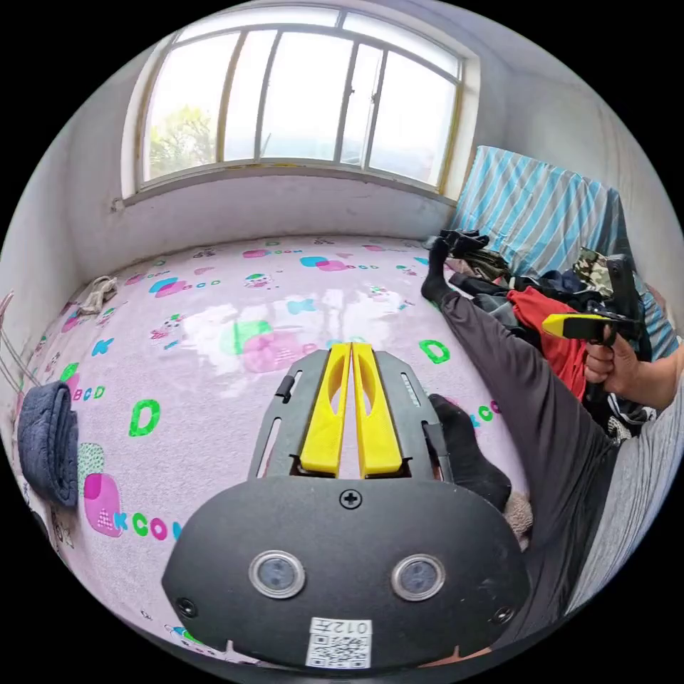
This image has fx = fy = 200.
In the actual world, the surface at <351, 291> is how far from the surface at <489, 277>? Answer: 75.6 centimeters.
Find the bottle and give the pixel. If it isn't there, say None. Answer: None
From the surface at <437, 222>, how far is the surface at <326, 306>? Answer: 141.4 centimeters.
